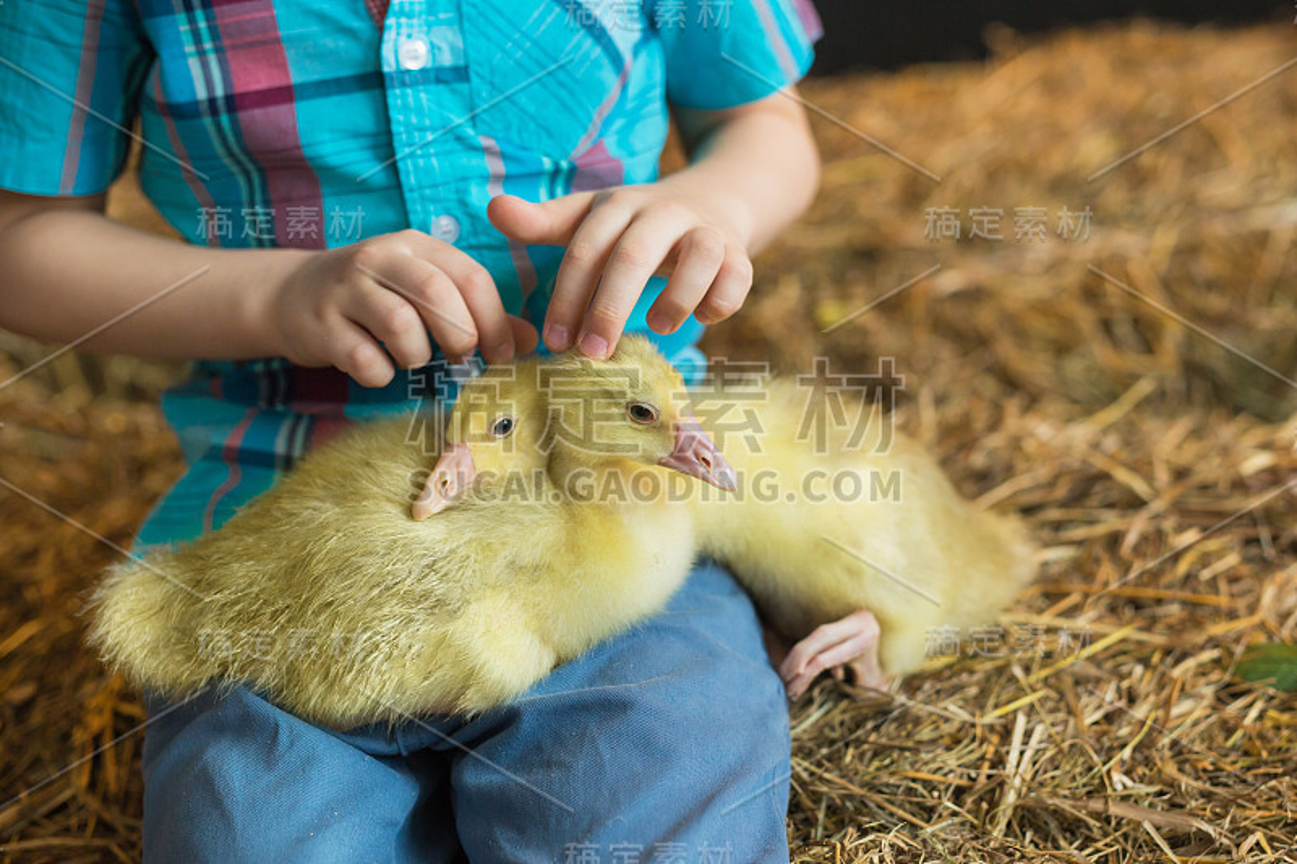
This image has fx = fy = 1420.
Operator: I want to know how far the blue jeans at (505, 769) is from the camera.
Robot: Maybe 52.6 centimeters.
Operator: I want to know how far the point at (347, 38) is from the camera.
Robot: Maybe 58.5 centimeters.
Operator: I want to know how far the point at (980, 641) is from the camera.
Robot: Maybe 68.0 centimeters.
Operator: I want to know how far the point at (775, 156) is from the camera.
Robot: Maybe 67.9 centimeters.
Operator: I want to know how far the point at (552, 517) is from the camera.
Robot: Maybe 54.7 centimeters.
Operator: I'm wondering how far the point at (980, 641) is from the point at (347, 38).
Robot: approx 39.8 centimeters
